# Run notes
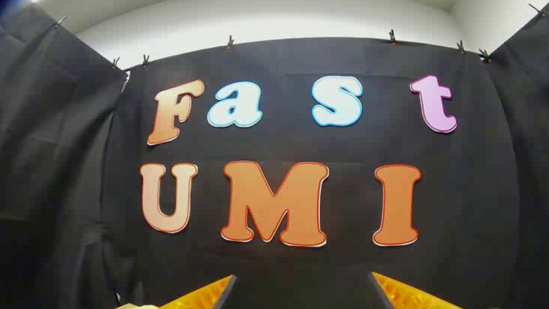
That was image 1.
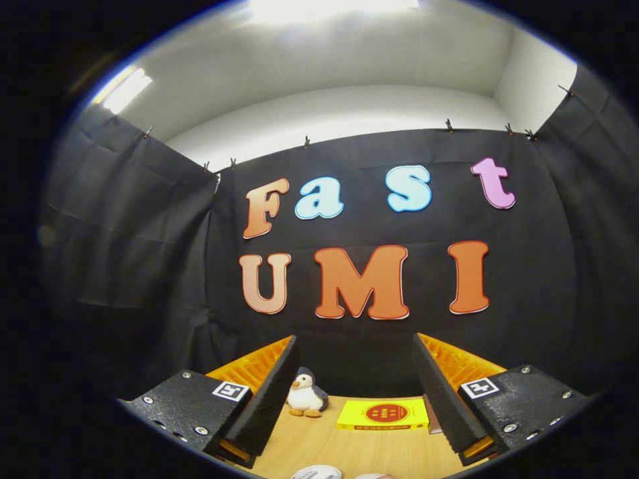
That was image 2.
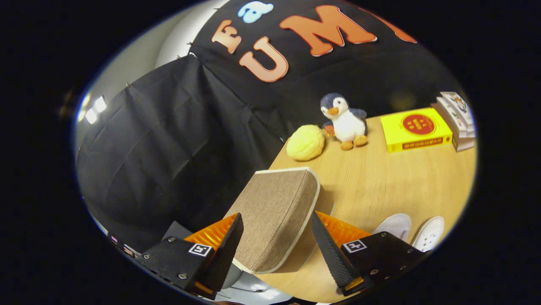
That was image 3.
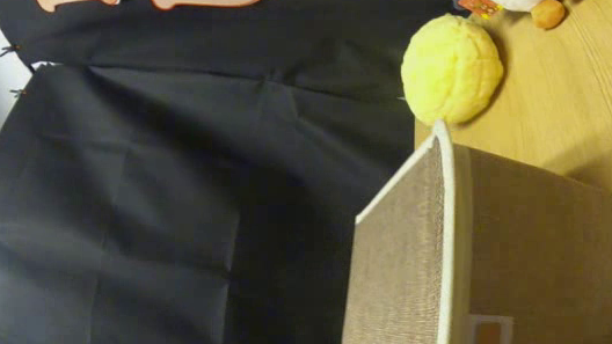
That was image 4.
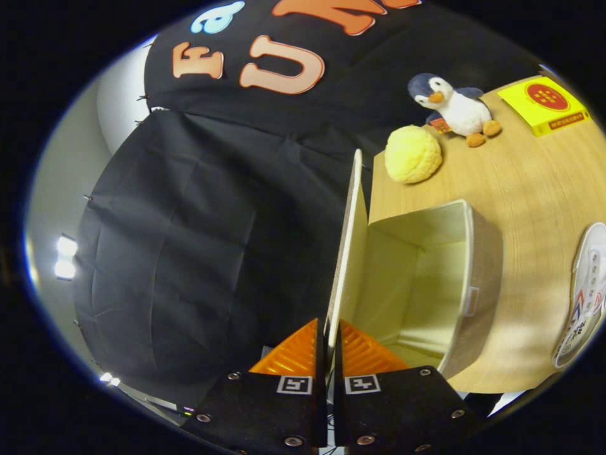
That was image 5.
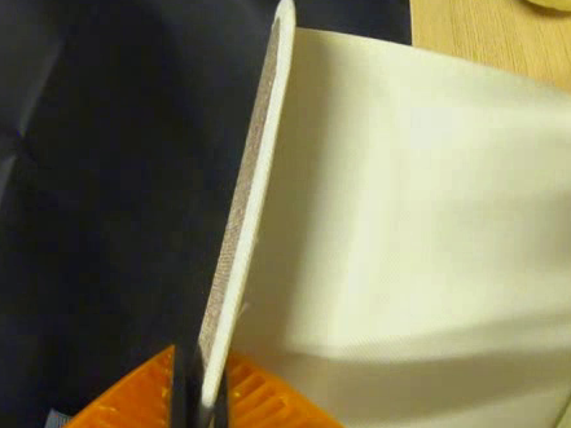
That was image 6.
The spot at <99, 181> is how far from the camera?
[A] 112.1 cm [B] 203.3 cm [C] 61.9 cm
[C] 61.9 cm
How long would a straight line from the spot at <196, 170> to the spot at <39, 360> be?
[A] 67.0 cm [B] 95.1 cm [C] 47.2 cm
[C] 47.2 cm
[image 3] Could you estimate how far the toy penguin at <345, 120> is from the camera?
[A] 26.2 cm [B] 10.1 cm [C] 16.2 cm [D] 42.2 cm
[D] 42.2 cm
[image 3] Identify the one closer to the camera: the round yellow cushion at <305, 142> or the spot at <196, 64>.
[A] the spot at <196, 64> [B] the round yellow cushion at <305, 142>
[B] the round yellow cushion at <305, 142>
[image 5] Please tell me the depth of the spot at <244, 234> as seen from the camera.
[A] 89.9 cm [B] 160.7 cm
[A] 89.9 cm
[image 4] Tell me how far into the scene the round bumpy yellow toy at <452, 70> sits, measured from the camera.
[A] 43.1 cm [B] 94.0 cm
[A] 43.1 cm
